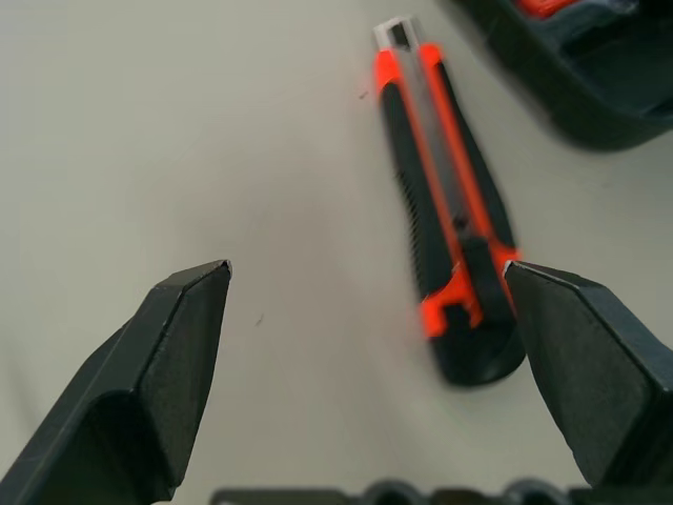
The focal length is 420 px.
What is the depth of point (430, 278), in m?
0.143
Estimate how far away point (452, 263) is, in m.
0.143
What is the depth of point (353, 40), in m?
0.183
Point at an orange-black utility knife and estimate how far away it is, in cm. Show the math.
Location: (464, 241)
Edges: (408, 207), (496, 189)
Size in pixels = sqrt((496 - 408)**2 + (207 - 189)**2) = 90 px
Actual size ~ 3.4 cm
Distance = focal length * actual size / size in pixels = 420 * 3.4 / 90 = 15.9 cm
